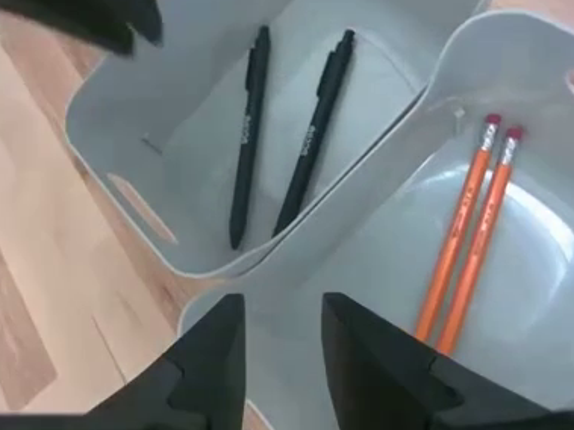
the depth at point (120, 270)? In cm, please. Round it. Approximately 32 centimetres.
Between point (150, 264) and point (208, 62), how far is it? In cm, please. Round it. Approximately 13 centimetres.
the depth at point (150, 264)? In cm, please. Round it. Approximately 31 centimetres.
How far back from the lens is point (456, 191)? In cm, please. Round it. Approximately 26 centimetres.
